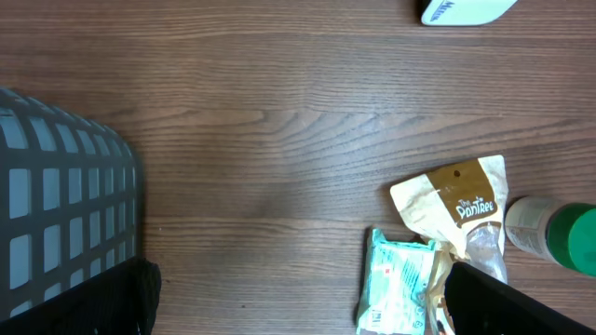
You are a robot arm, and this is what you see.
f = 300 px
Query: Horizontally, relative to the white barcode scanner, is the grey basket at (71, 168) left or right in the picture?
Result: left
Query: Camera-relative depth: does the white barcode scanner move closer or farther to get to the grey basket at (71, 168)?
Result: closer
Query: can you tell me if the white barcode scanner is down or up from the grey basket at (71, 168) in the picture?
Result: up
